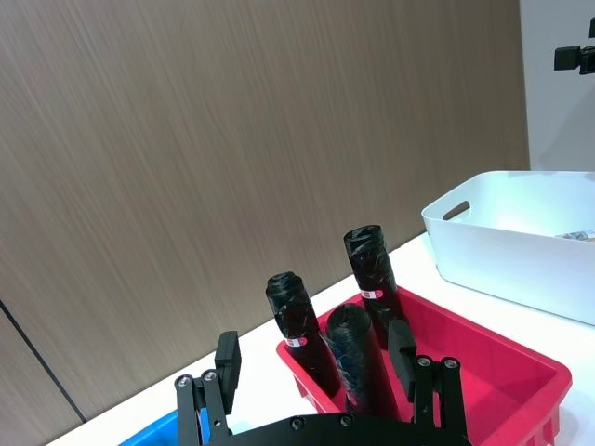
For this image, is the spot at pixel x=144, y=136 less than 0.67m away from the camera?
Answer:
yes
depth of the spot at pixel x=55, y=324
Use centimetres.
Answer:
47
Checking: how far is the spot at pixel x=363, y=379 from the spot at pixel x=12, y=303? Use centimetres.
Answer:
44
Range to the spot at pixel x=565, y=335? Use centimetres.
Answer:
41
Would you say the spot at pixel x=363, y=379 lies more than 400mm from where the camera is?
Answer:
no
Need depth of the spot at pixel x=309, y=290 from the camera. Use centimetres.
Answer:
64
